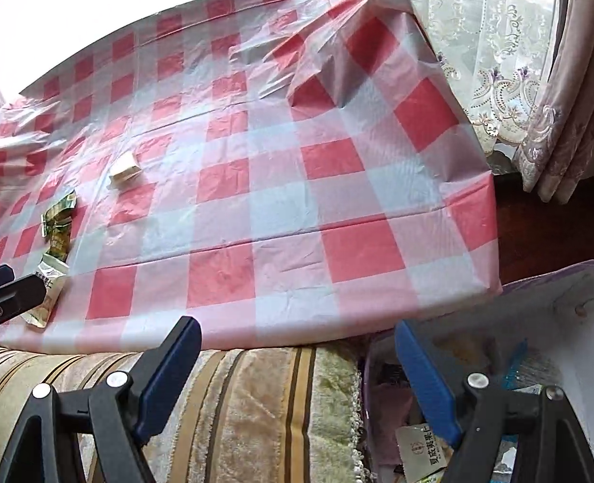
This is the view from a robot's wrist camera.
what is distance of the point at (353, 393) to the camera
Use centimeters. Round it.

17 centimeters or so.

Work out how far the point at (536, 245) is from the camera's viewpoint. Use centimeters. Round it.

Estimated at 86 centimeters.

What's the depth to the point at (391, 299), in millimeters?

Looks like 196 millimeters.

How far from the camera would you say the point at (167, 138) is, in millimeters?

Maybe 366 millimeters.

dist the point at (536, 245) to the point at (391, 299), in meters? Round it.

About 1.07 meters.

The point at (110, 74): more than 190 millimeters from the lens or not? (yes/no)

Yes.

